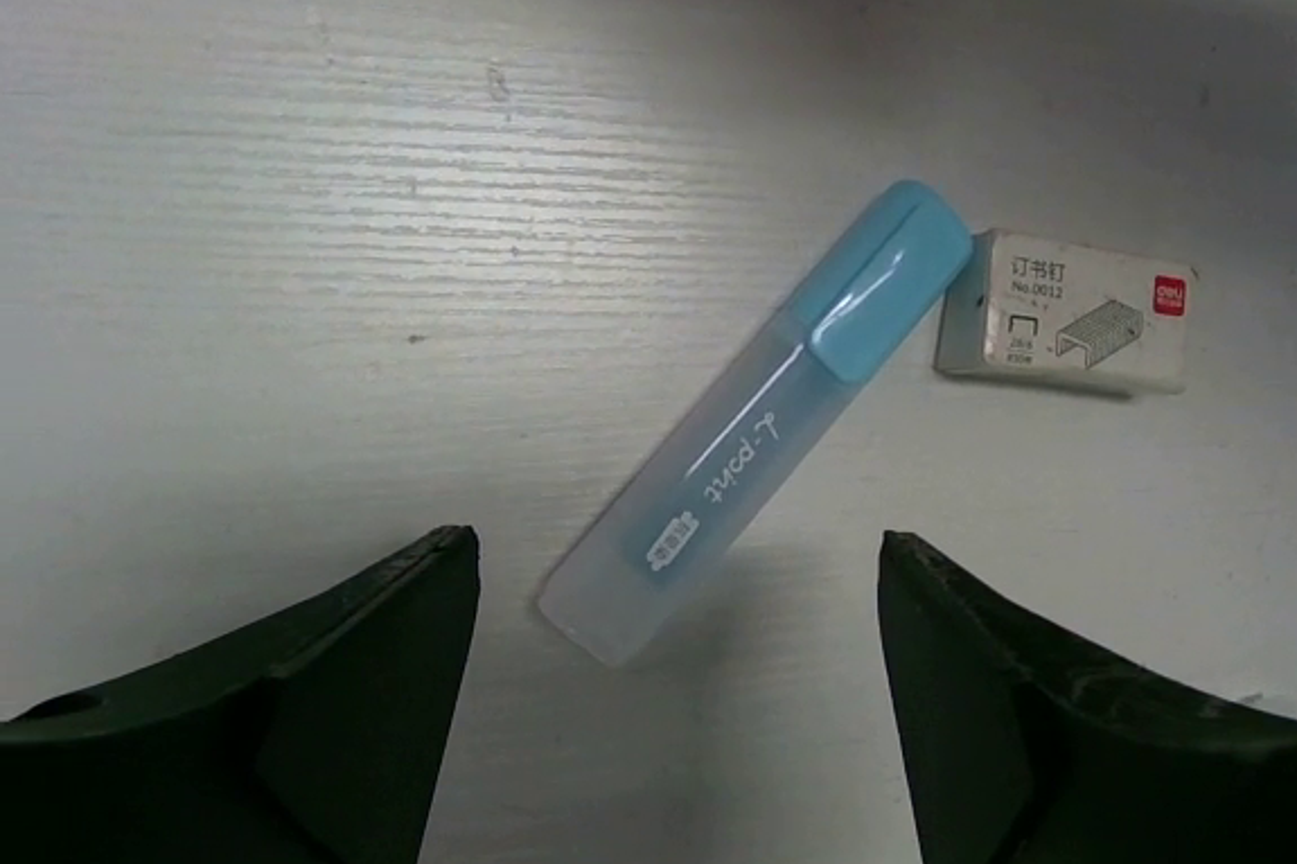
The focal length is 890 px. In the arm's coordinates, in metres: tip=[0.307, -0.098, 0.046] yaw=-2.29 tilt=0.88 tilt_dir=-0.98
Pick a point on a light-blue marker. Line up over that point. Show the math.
Light-blue marker: pixel (664, 533)
Spot straight below the gripper: (628, 524)
Offset right in the picture ≈ 0.008 m
Offset up in the picture ≈ -0.003 m
Picture right, in the arm's axes = (cos(yaw), sin(yaw)) = (cos(-2.29), sin(-2.29)) = (-0.659, -0.752)
Picture up, in the arm's axes = (-sin(yaw), cos(yaw)) = (0.752, -0.659)
Move = offset right × picture right + offset up × picture up = 0.008 × (-0.659, -0.752) + (-0.003) × (0.752, -0.659) = (-0.008, -0.004) m
New position = tip + move = (0.307, -0.098) + (-0.008, -0.004) = (0.299, -0.102) m
Distance to move = √((-0.008)² + (-0.004)²) = 0.009 m
Lined up to begin with (within 0.02 m)? 0.009 < 0.02, so yes
